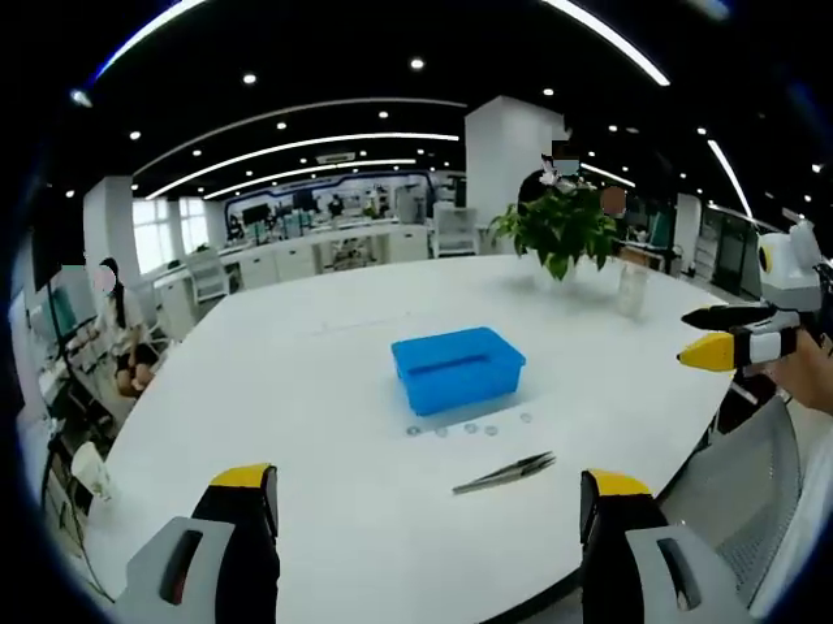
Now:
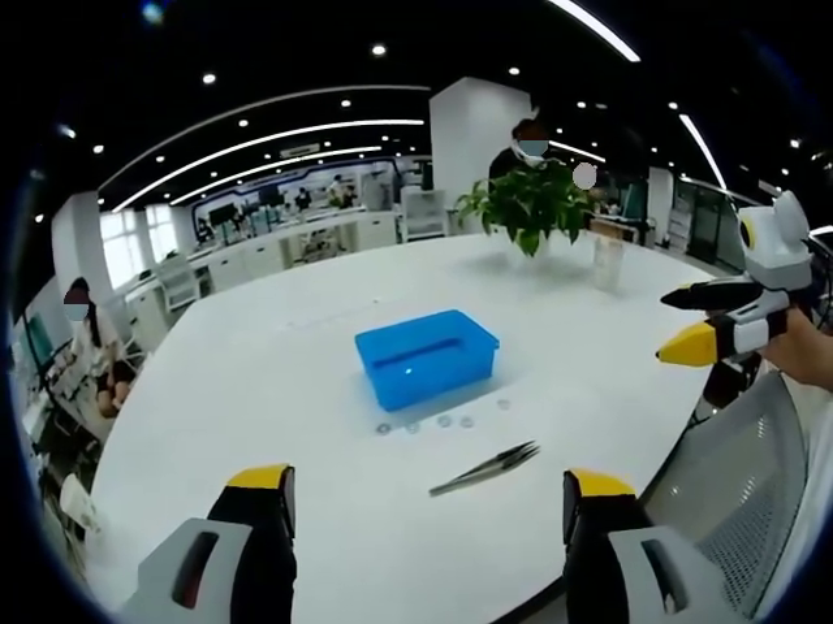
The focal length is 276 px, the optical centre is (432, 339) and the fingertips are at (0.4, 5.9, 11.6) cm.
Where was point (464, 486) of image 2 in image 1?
[485, 487]
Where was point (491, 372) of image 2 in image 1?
[516, 387]
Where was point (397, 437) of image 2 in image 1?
[425, 440]
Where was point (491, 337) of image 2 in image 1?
[518, 354]
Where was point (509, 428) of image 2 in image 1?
[530, 438]
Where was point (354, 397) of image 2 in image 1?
[383, 400]
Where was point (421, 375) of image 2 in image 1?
[451, 384]
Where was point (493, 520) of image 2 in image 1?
[509, 521]
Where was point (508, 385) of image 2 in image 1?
[531, 400]
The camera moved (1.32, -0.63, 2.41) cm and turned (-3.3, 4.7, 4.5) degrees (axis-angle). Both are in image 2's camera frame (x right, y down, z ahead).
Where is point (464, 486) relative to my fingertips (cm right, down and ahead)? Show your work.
In image 1: (485, 487)
Lens distortion: too large to triangulate
Depth ≈ 23.2 cm
Right of the camera ≈ 3.0 cm
Down from the camera ≈ 13.8 cm
Offset = (right, down, depth) - fingertips = (3.0, 13.8, 23.2) - (0.4, 5.9, 11.6) = (2.6, 7.9, 11.6) cm
Is that point where the fingertips would close? no
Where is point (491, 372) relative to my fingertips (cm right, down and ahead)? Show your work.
In image 1: (516, 387)
Lens distortion: small
Without the rotation = (516, 387) rotated by (3.3, -4.7, -4.5) degrees = (494, 364)
Shift in y = 364 - 372 = -8 px, too small to triangulate
Depth ≈ 36.5 cm
Right of the camera ≈ 7.9 cm
Down from the camera ≈ 4.5 cm
Offset = (right, down, depth) - fingertips = (7.9, 4.5, 36.5) - (0.4, 5.9, 11.6) = (7.5, -1.4, 24.9) cm
Is that point where the fingertips would close? no
